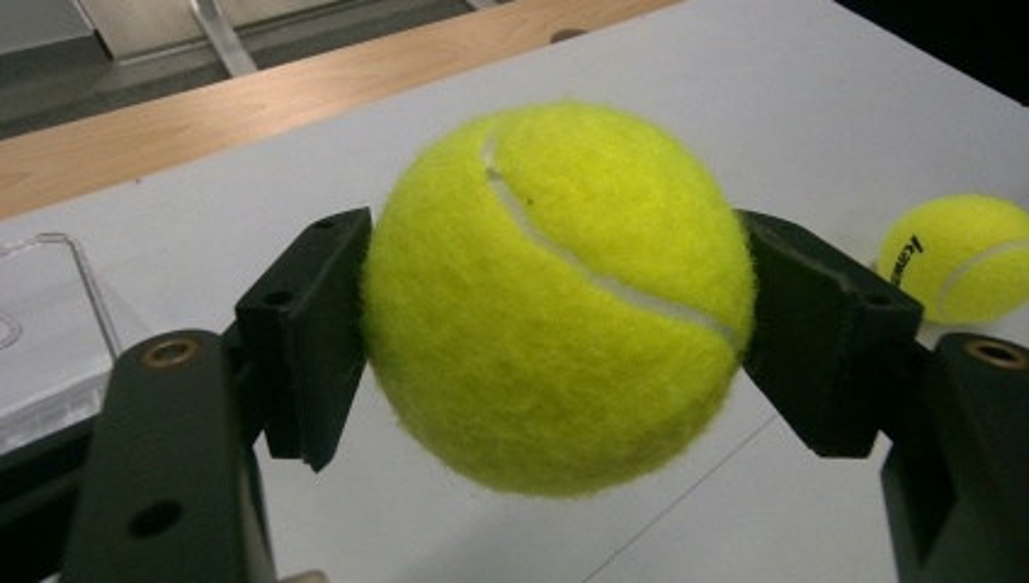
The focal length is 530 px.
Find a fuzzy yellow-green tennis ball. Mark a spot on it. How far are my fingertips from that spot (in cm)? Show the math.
Where the fingertips would meet: at (537, 268), depth ≈ 10.8 cm
Fuzzy yellow-green tennis ball: at (559, 287), depth ≈ 7.4 cm
Ahead = object depth - fingertip depth = 7.4 - 10.8 = -3.4 cm
Right of the fingertips ≈ 0.2 cm
Down from the fingertips ≈ 0.4 cm
Distance = √(ahead² + right² + down²) = √((-3.4)² + 0.2² + 0.4²) = 3.4 cm
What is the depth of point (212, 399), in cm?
6.4
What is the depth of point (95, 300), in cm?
16.3
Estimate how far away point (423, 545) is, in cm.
20.0
